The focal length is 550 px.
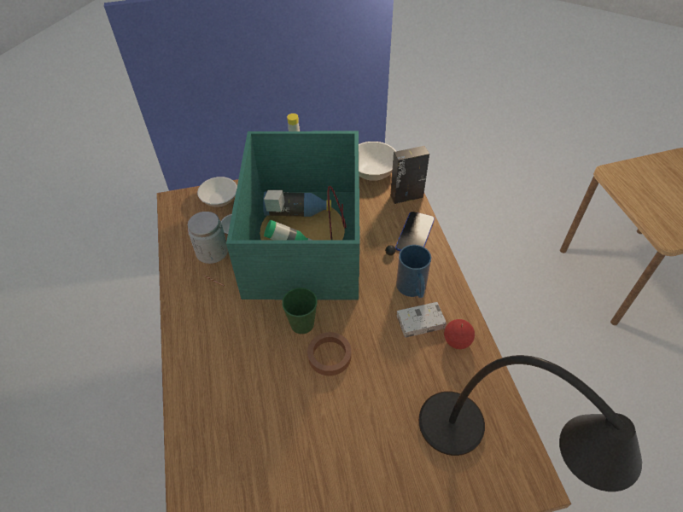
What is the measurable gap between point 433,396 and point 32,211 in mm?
2194

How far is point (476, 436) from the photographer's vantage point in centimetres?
115.7

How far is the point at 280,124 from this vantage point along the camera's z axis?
187.1 cm

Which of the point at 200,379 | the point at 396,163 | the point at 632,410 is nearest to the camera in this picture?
the point at 200,379

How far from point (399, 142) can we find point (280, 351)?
179.3 cm

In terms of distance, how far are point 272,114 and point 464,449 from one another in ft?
3.99

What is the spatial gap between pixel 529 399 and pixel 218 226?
126.1 cm

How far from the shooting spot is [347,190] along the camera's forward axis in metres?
1.64

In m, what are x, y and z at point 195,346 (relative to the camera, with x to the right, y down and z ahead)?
(-0.349, 0.218, 1.323)

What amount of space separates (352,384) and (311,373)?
9.9cm

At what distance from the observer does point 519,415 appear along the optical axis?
1.20 m

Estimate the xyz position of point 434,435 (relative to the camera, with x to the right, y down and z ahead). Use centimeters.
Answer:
(19.7, 37.8, 115.9)

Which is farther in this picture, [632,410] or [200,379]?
[632,410]

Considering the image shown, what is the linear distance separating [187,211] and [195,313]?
0.37m

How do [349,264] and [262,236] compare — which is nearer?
[349,264]

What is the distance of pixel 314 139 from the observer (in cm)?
149.7

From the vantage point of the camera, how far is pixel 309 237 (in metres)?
1.53

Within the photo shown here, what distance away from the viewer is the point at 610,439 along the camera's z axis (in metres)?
0.77

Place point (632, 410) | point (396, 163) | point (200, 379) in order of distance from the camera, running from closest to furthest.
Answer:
point (200, 379), point (396, 163), point (632, 410)

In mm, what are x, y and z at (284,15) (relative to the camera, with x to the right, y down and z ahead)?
(-164, -693, 1590)

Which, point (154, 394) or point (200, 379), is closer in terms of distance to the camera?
point (200, 379)

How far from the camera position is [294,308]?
1349 mm

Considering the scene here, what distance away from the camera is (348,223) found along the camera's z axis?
1.57m
